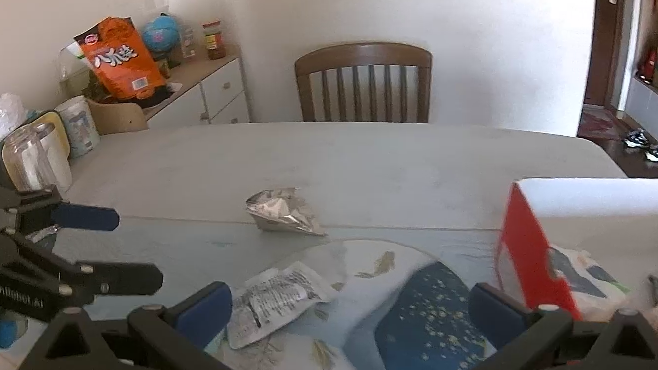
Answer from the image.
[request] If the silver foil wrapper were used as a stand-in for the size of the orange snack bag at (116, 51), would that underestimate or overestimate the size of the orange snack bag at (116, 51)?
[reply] underestimate
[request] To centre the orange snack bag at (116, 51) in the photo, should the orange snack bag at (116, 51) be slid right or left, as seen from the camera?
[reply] right
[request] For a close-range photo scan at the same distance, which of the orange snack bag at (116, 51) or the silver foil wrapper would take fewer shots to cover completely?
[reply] the silver foil wrapper
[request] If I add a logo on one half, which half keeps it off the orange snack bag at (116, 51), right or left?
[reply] right
